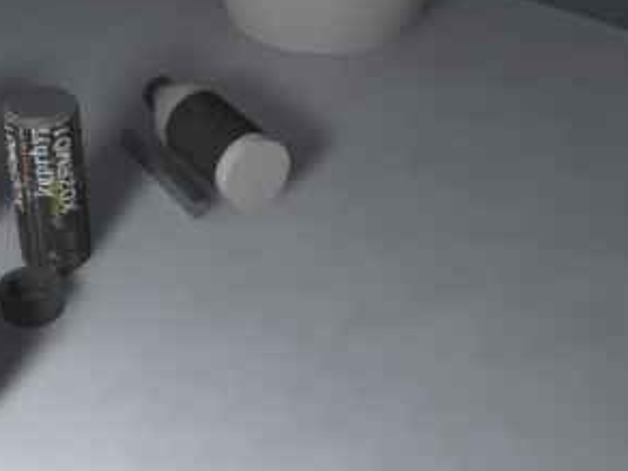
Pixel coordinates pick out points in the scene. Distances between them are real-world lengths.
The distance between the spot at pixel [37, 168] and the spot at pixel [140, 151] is 18.2 centimeters.
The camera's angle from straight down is 54°.
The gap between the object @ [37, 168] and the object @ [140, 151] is 8.7 centimeters.
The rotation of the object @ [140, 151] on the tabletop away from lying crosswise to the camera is 55°.
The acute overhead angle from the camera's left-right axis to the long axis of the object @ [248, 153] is 54°.
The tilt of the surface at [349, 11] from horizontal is 77°.
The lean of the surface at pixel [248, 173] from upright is 0°.
